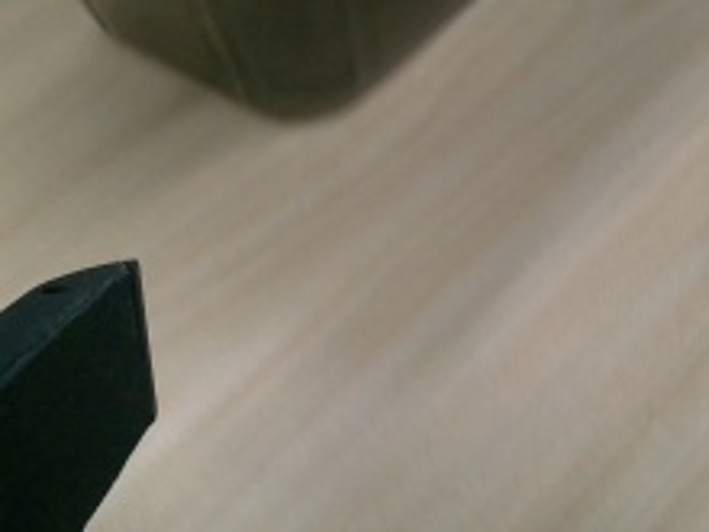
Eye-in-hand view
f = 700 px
Depth to the point at (24, 436), please.
[A] 2.4 cm
[B] 3.9 cm
[C] 6.6 cm
[D] 1.4 cm
Answer: C
i need the depth for the point at (443, 198)
[A] 44.3 cm
[B] 20.5 cm
[C] 95.7 cm
Answer: B
What's the distance to the point at (162, 285) from the camera position?
[A] 20.3 cm
[B] 11.3 cm
Answer: A
Give me the range from the camera to the point at (707, 249).
[A] 12.5 cm
[B] 8.7 cm
[C] 18.2 cm
Answer: C
